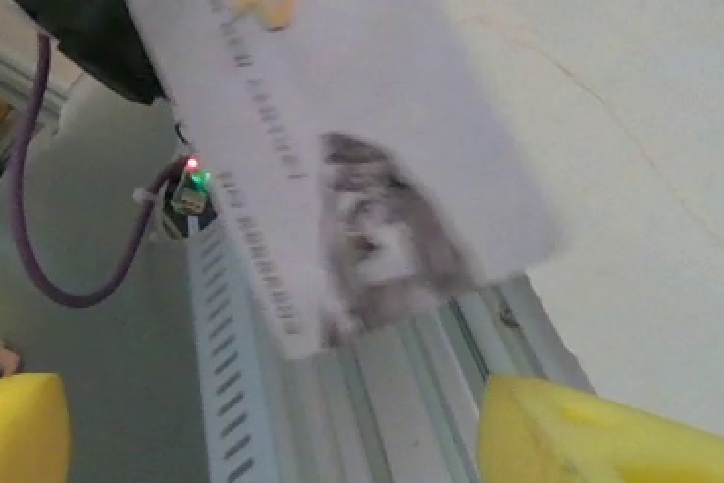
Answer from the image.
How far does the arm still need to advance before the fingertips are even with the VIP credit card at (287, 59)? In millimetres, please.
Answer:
16 millimetres
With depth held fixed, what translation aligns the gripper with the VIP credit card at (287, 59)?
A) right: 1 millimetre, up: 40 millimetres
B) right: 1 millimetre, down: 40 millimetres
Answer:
A) right: 1 millimetre, up: 40 millimetres
